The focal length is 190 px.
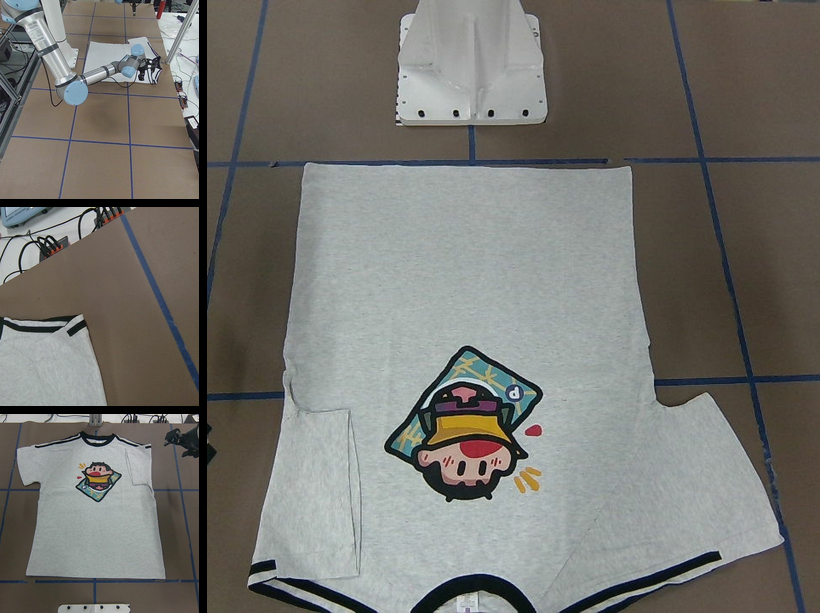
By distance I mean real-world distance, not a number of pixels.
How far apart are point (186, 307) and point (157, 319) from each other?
0.147ft

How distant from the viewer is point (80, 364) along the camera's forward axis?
31.6 cm

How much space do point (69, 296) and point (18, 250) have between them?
0.345m

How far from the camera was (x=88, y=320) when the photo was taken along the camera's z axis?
0.340 meters

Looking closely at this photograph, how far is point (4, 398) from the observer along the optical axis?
362 mm

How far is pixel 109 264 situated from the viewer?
0.351m

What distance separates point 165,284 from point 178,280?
0.020 m

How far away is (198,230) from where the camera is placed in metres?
0.308

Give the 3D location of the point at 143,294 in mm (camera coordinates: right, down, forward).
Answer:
(72, -20, 315)

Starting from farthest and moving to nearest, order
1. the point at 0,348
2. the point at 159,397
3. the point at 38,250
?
the point at 38,250
the point at 0,348
the point at 159,397

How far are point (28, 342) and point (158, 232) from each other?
314 millimetres

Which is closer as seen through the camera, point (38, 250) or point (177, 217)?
point (177, 217)

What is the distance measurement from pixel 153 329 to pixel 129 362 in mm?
63

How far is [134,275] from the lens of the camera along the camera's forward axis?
32.9 cm

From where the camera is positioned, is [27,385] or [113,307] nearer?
[113,307]

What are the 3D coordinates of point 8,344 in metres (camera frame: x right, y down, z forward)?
(-0.183, 0.076, 0.388)

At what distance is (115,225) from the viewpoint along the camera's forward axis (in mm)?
367

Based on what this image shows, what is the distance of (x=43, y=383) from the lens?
13.33 inches

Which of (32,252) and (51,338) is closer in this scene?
(51,338)

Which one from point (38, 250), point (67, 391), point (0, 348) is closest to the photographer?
point (67, 391)

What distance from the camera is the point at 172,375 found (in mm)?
271

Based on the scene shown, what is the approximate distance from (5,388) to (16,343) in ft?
0.285

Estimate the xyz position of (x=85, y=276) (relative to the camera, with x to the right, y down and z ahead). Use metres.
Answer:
(-0.026, -0.057, 0.364)
